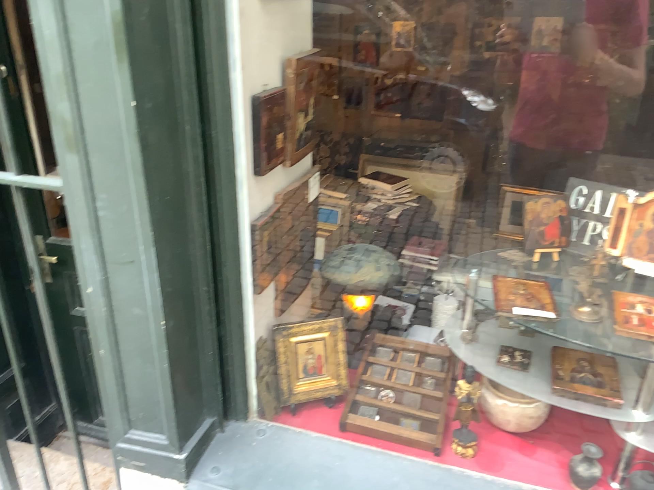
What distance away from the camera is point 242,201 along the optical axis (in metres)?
1.19

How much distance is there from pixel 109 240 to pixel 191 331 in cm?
30

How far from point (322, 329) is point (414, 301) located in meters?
0.41

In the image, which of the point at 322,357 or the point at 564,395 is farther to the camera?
the point at 322,357

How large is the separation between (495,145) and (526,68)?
14 cm

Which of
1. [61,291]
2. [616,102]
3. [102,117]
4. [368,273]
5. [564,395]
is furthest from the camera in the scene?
[61,291]

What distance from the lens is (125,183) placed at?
1021 mm

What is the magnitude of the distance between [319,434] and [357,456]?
0.40ft

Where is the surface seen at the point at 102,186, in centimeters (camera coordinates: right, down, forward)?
(-42, -11, 104)

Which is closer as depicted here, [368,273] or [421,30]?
[421,30]

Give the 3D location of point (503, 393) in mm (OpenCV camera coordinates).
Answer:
(467, 379, 1396)

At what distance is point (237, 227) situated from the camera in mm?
1203

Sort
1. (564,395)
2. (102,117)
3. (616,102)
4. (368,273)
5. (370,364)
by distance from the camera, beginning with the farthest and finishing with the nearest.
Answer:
(370,364) > (368,273) > (564,395) > (102,117) > (616,102)

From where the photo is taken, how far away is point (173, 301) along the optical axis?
115 cm

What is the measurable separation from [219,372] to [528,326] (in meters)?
0.75

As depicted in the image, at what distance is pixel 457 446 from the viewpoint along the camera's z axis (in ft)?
4.44

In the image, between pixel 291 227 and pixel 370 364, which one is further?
pixel 370 364

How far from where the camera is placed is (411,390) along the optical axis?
1528 mm

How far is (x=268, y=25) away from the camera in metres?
1.07

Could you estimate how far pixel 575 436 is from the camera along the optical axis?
1391 millimetres

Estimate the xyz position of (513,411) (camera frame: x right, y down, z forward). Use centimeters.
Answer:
(49, 42, 138)

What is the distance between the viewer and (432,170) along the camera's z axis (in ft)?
3.40

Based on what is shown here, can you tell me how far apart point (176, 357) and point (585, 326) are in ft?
2.95
